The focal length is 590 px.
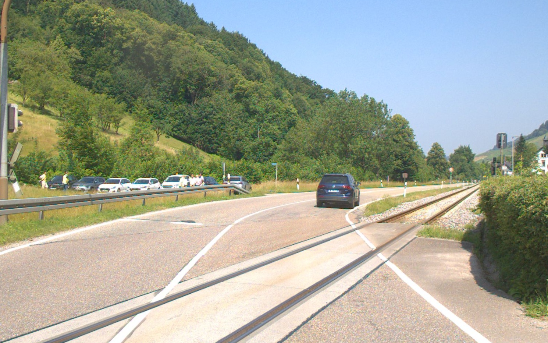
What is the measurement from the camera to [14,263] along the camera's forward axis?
9.00 metres

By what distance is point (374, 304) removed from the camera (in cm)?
702

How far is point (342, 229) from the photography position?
1609cm

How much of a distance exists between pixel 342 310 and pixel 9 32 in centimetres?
1086

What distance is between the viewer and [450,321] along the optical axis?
20.0 feet

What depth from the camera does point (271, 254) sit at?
10.9 metres

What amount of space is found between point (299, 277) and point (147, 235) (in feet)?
18.4

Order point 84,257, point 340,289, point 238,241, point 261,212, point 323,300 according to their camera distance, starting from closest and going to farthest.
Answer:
1. point 323,300
2. point 340,289
3. point 84,257
4. point 238,241
5. point 261,212

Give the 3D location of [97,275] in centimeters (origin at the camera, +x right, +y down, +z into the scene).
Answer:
(-247, 139, 822)

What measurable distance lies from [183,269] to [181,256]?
1456 millimetres

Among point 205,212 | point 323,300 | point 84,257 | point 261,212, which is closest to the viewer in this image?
point 323,300

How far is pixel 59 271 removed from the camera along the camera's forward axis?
8.48 meters

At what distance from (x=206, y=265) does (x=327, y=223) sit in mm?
8724

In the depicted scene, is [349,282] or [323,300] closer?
[323,300]

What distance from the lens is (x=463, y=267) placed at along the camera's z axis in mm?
9818

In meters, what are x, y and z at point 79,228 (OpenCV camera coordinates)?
(-4.57, 1.27, 13.76)

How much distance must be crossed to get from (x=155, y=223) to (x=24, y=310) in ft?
32.3

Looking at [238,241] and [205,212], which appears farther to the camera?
[205,212]

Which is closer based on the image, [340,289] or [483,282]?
[340,289]

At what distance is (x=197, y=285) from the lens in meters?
7.70

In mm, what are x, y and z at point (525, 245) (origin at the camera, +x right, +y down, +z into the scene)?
(3337, 939, 8021)

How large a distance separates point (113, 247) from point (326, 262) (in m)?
3.89

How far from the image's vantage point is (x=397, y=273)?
354 inches
